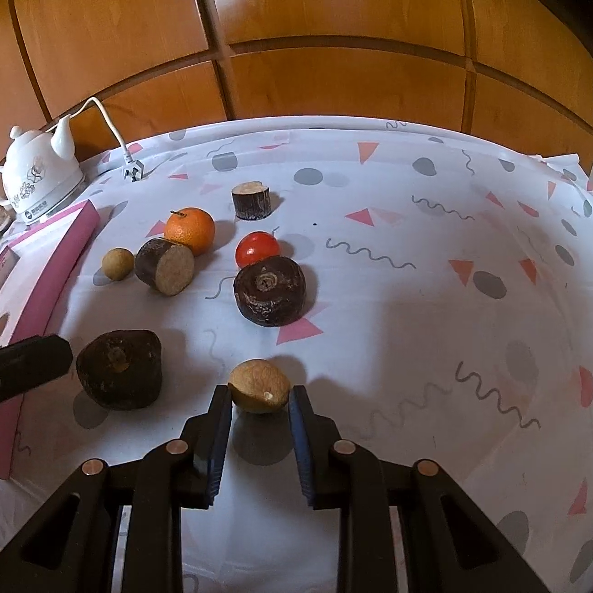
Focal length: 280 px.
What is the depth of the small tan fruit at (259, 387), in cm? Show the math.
Physical size ≈ 2.5 cm
Opposite edges: (259, 359), (259, 413)
Size in pixels = 413 - 359 = 54 px
Distance from the camera = focal length × physical size / size in pixels = 280 × 2.5 / 54 = 13.0 cm
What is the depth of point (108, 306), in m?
0.191
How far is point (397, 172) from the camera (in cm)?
25.2
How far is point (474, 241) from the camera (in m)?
0.183
